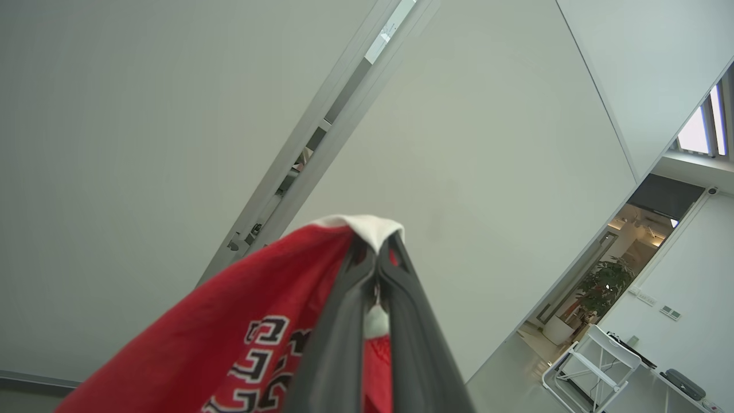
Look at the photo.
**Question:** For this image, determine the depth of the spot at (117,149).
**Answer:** 0.405 metres

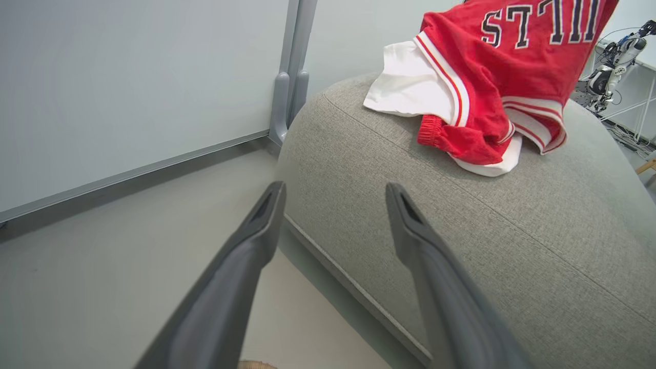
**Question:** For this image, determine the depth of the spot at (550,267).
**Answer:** 0.232 metres

